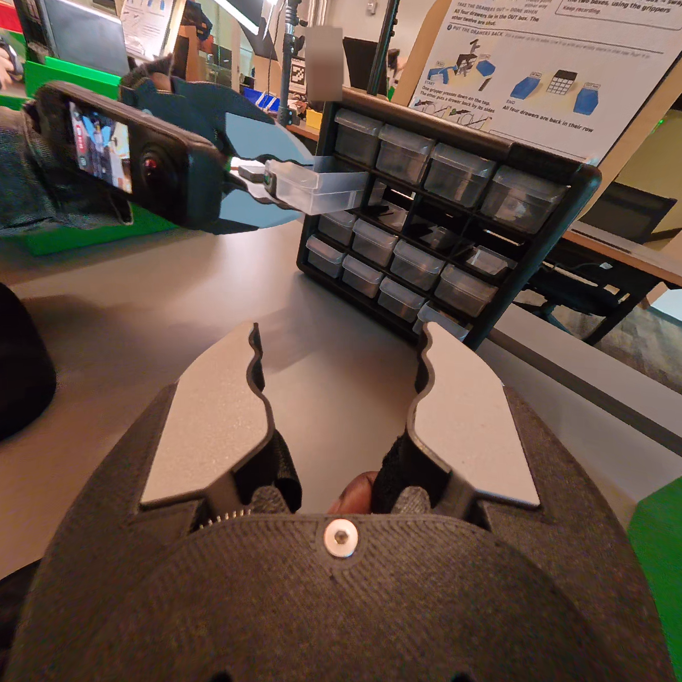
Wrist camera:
Depth estimate for the spot at pixel x=636, y=211, please. A rough figure will do.
1.7 meters
Which one is deeper in the image, the spot at pixel x=125, y=376 or the spot at pixel x=54, y=469?
the spot at pixel x=125, y=376
Can you tell how far the spot at pixel x=261, y=46 is from the camera? A rough figure will do.
2.2 meters
How far from the camera would you say the spot at pixel x=270, y=100 is? A rough figure will do.
2.5 meters
At what distance from the camera does the spot at pixel x=584, y=220 appear? A rough figure will do.
1.8 meters
What is the Euclidean distance between the spot at pixel x=636, y=211 and the spot at pixel x=261, y=46? A rough figure will do.
2.8 meters
Next, the distance between the spot at pixel x=174, y=18 and the spot at pixel x=125, y=376. A rough figure will do.
1.1 meters
Looking at this photo, what's the depth of the spot at pixel x=174, y=18? A rough figure will do.
0.8 meters
